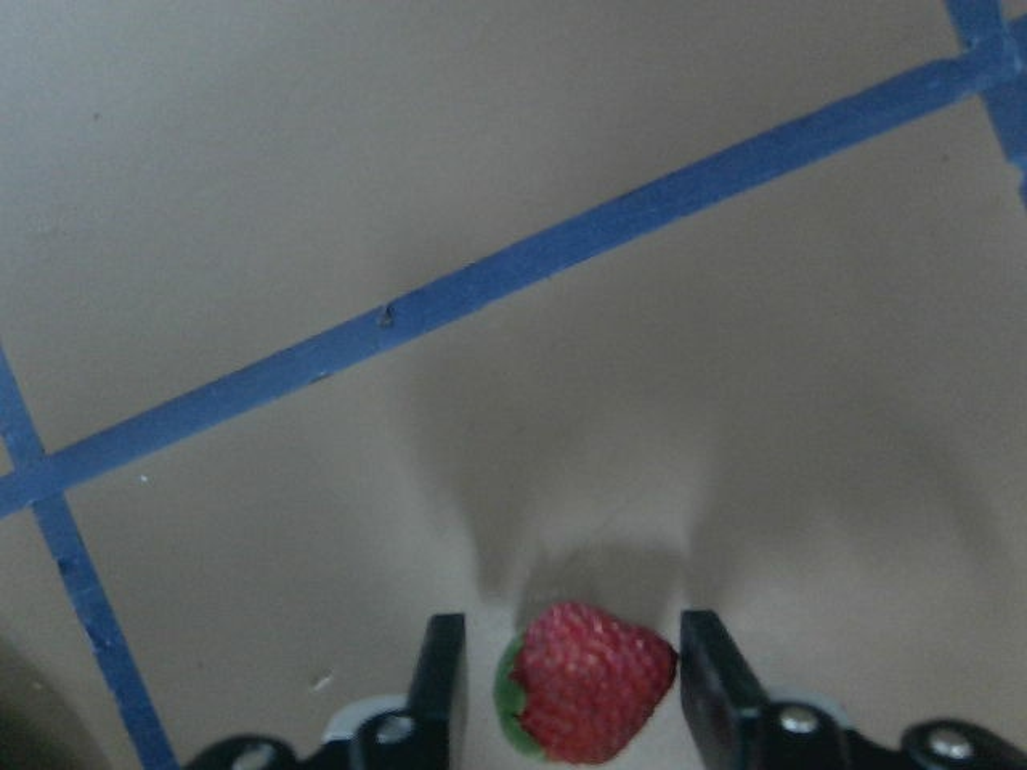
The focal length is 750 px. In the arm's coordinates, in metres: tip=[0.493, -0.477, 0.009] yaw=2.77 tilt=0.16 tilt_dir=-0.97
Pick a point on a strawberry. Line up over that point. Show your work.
Strawberry: at (586, 674)
Spot straight below the gripper: (572, 655)
Error right in the image ≈ 0.004 m
Error up in the image ≈ 0.001 m
Image right, in the arm's axes = (cos(yaw), sin(yaw)) = (cos(2.77), sin(2.77)) = (-0.932, 0.363)
Image up, in the arm's axes = (-sin(yaw), cos(yaw)) = (-0.363, -0.932)
Move = error right × image right + error up × image up = 0.004 × (-0.932, 0.363) + 0.001 × (-0.363, -0.932) = (-0.004, 0.001) m
Target = tip + move = (0.493, -0.477) + (-0.004, 0.001) = (0.489, -0.476) m
Distance to move = √((-0.004)² + 0.001²) = 0.004 m
Lined up before moving (within 0.02 m)? 0.004 < 0.02, so yes
